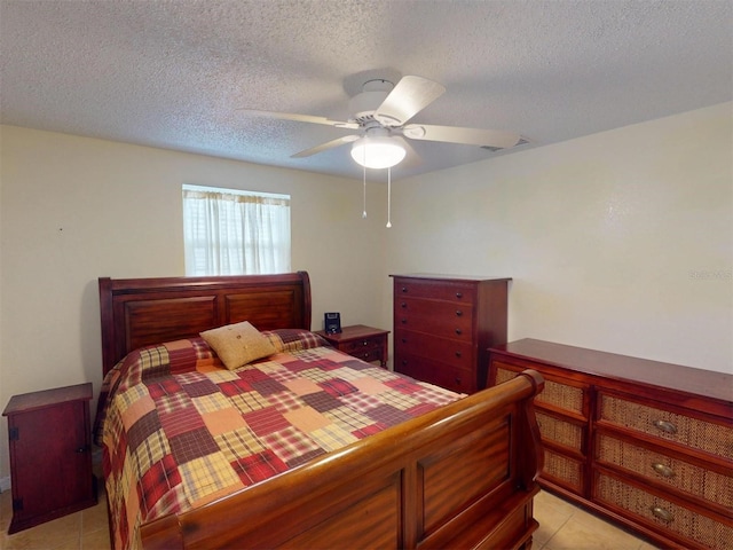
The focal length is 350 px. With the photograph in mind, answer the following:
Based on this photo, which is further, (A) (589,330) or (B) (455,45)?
(A) (589,330)

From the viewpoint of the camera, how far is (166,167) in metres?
2.83

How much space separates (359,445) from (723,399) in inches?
73.6

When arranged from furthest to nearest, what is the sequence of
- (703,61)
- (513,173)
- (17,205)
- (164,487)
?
(513,173)
(17,205)
(703,61)
(164,487)

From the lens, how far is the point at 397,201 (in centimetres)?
414

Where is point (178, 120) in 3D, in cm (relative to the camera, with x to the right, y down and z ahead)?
(-118, -96, 218)

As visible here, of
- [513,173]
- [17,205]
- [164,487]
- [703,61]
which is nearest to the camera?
[164,487]

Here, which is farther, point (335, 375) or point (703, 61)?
point (335, 375)

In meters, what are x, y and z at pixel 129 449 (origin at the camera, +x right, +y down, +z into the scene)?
(-1.06, 0.79, 1.57)

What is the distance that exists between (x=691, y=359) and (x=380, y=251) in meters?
2.92

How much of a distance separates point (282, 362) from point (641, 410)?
89.5 inches

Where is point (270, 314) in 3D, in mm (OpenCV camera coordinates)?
(-885, 366, 3234)

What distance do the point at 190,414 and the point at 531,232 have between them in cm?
274

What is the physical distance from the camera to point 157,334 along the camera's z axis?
2.72 m

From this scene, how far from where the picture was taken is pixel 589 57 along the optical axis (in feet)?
4.90

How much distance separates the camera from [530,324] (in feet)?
9.56

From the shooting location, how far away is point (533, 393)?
1.55 metres

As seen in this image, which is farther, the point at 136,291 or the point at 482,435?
the point at 136,291

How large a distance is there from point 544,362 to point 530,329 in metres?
0.65

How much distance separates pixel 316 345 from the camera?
10.0 ft

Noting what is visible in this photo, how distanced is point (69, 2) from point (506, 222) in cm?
296

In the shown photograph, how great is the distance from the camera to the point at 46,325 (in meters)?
2.42

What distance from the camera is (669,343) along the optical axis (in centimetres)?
221
